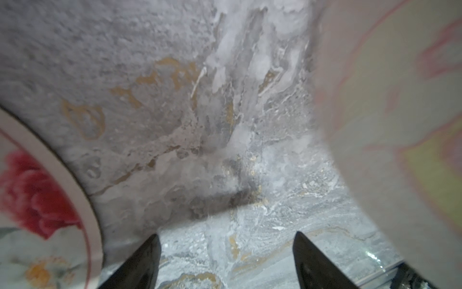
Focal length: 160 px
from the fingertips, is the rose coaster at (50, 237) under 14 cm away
Yes
